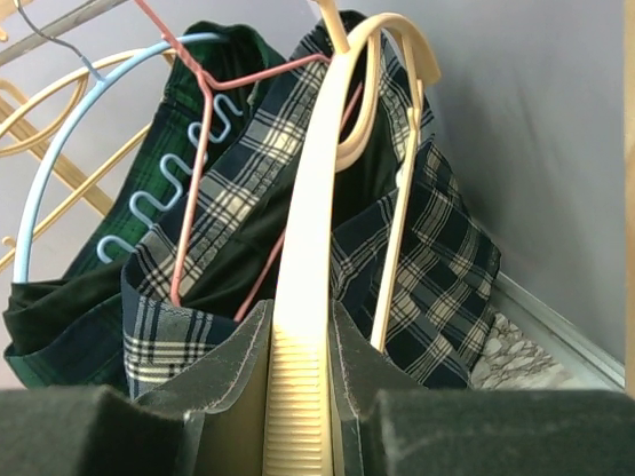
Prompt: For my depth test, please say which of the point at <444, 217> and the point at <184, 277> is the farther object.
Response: point at <444, 217>

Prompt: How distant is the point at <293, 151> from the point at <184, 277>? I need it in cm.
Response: 14.4

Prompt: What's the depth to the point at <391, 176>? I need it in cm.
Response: 41.1

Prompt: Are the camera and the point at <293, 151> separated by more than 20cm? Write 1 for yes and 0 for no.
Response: 1

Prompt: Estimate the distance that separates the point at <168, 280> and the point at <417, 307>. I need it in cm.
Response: 28.5

